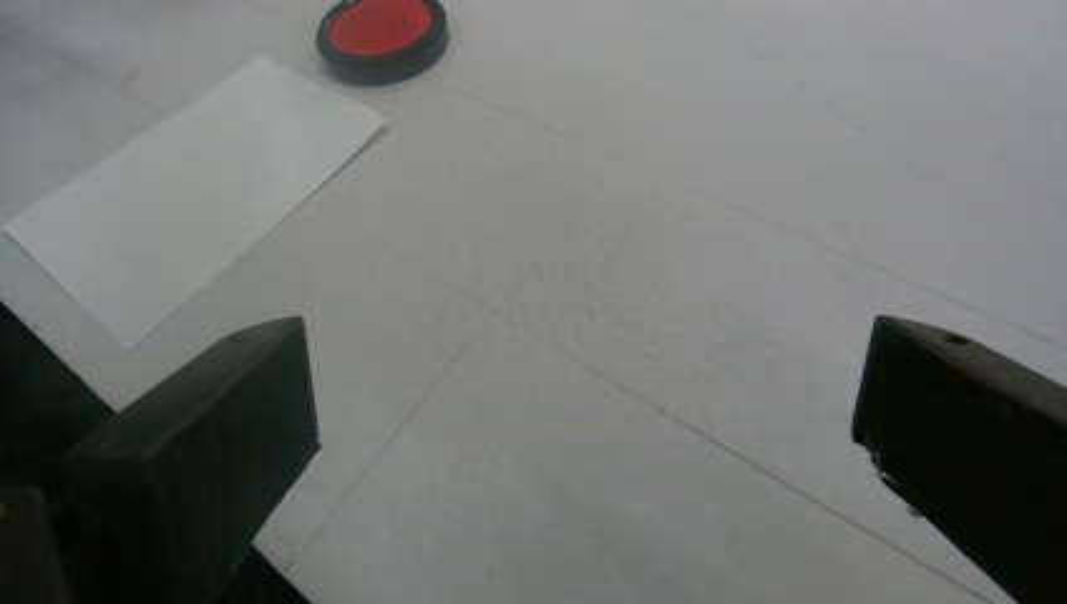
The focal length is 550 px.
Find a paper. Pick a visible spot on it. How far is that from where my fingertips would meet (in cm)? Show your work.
Where the fingertips would meet: pixel (575, 332), depth ≈ 11.2 cm
Paper: pixel (149, 222), depth ≈ 24.3 cm
Ahead = object depth - fingertip depth = 24.3 - 11.2 = 13.1 cm
Right of the fingertips ≈ -18.0 cm
Down from the fingertips ≈ -4.1 cm
Total distance = √(ahead² + right² + down²) = √(13.1² + (-18.0)² + (-4.1)²) = 22.6 cm
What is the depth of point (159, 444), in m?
0.052
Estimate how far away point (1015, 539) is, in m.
0.066
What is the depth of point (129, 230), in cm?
24.1
